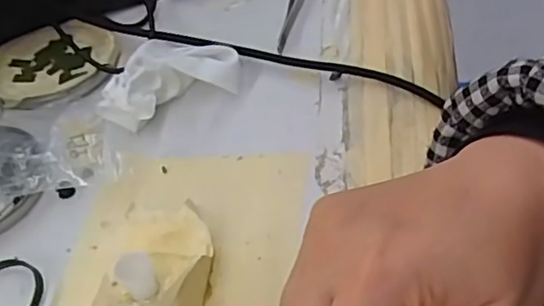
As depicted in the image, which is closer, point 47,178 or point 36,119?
point 47,178

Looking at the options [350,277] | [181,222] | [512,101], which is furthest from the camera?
[181,222]

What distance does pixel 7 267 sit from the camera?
1.024 ft

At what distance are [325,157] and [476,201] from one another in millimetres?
154

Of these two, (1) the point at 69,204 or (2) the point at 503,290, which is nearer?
(2) the point at 503,290

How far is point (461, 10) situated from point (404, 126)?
1.259 feet

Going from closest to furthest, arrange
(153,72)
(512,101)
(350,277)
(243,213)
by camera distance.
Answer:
(350,277) → (512,101) → (243,213) → (153,72)

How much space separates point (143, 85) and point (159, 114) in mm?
23

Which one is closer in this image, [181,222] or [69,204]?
[181,222]

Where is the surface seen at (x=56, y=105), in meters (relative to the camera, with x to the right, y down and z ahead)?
(-0.126, -0.028, 0.382)

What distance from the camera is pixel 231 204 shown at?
1.059ft

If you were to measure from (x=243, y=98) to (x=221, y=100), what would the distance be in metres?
0.013

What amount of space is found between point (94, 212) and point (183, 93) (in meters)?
0.097

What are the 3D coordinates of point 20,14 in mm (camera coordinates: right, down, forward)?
(-162, -90, 426)

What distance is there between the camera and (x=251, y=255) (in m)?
0.300

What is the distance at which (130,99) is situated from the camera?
353 mm

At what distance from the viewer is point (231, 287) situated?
288mm

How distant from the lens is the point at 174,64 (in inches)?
14.66

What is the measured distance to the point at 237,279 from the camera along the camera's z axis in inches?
11.46

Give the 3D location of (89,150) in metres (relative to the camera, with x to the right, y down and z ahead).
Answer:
(-0.099, -0.001, 0.350)

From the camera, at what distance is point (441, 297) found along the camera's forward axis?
166mm

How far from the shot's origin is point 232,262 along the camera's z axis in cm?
29.8
